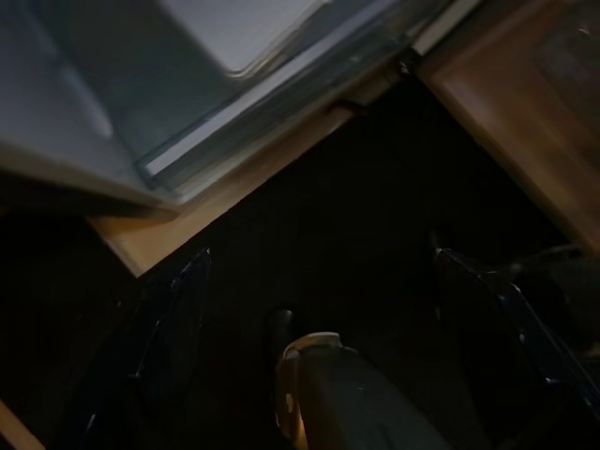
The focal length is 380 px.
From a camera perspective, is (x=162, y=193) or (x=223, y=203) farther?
(x=223, y=203)

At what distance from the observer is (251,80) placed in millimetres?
365

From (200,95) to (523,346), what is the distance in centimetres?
37.4

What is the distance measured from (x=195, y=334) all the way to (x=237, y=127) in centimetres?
35.4

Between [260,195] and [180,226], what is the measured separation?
148 mm

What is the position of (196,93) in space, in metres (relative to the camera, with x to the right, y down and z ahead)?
(-0.106, -0.129, 0.381)

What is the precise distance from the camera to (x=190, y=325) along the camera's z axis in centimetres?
9.2

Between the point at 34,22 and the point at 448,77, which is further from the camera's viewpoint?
the point at 448,77

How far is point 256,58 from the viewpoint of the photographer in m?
0.337

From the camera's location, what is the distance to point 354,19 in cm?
40.8

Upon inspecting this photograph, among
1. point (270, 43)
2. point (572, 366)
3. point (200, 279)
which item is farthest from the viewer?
point (270, 43)

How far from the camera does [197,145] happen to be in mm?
384

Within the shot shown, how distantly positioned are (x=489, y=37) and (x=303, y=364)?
48.4 cm

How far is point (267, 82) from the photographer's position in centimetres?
38.9

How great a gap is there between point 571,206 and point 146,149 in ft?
2.279

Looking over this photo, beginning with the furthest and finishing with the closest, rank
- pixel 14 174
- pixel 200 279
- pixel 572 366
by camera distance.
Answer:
pixel 14 174 > pixel 200 279 > pixel 572 366

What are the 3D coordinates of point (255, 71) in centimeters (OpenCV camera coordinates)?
(-4.3, -13.6, 34.6)

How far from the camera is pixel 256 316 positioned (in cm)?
68.2

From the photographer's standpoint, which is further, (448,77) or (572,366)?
(448,77)

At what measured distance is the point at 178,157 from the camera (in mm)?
376

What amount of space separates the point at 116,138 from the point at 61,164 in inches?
7.18

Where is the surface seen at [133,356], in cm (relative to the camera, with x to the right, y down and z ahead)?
(-3.0, 2.3, 6.7)

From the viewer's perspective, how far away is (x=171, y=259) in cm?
66.3
